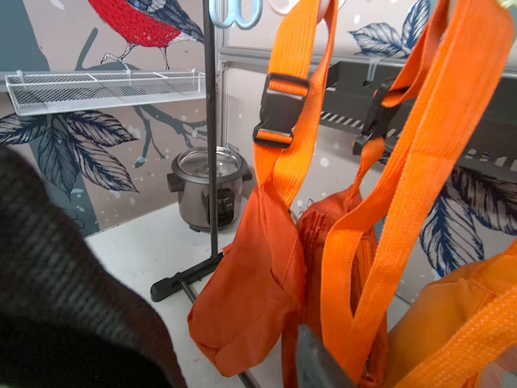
In image coordinates, is the pale blue plastic hook @ (234, 18) located right or left of the coarse woven strap @ (464, 74)? -> left
The coarse woven strap @ (464, 74) is the goal; which way does the pale blue plastic hook @ (234, 18) move relative to the camera: farther or closer? -> closer
